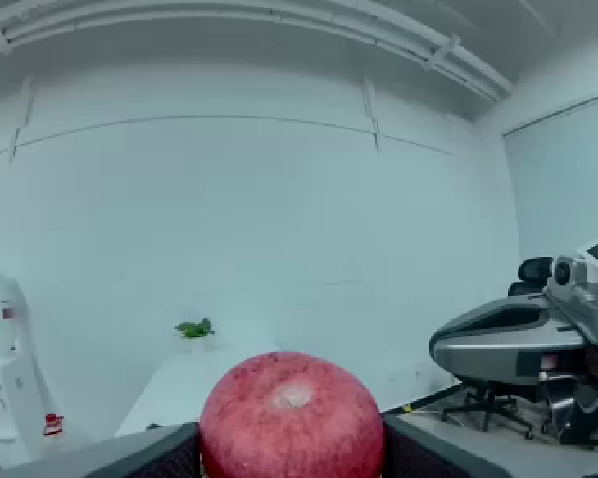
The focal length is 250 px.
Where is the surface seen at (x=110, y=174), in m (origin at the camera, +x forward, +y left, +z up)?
(1.213, 1.035, 0.418)

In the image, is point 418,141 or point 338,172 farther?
point 418,141

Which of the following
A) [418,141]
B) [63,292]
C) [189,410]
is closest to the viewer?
[189,410]

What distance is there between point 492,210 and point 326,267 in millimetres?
1905

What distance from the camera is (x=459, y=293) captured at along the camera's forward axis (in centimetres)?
187.6

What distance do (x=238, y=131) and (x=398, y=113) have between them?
4.290ft

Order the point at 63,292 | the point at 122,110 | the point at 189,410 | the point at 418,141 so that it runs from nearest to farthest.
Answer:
the point at 189,410 → the point at 63,292 → the point at 122,110 → the point at 418,141

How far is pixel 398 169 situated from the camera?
72.54 inches

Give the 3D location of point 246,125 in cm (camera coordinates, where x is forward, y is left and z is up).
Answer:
(152.1, 31.2, 71.4)

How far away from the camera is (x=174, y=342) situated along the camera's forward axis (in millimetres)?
1159

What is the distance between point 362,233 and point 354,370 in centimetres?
92.2

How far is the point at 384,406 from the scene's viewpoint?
1.49m

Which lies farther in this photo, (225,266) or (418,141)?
(418,141)

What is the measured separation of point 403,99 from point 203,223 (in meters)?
1.93

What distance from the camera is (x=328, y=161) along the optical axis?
1651 millimetres

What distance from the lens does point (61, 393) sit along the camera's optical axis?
2.857 ft

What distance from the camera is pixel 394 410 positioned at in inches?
58.78

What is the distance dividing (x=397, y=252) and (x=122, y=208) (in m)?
1.75

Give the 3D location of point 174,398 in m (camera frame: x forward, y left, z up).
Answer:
(0.615, 0.401, -0.489)

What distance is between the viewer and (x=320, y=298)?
146.6 centimetres

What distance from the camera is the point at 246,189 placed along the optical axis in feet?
4.74

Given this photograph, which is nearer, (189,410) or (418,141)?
(189,410)

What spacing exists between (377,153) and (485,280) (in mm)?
1538
